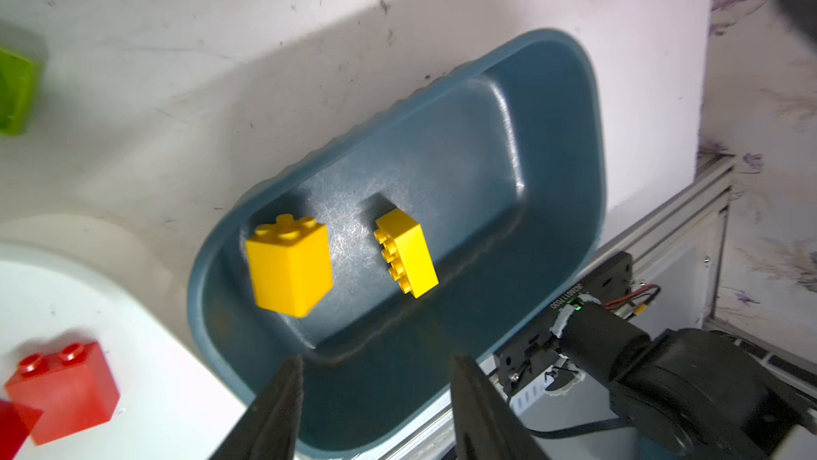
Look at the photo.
**Question:** from the fingertips, is the red lego at [63, 382] under 38 cm away
(Y/N)
**Answer:** Y

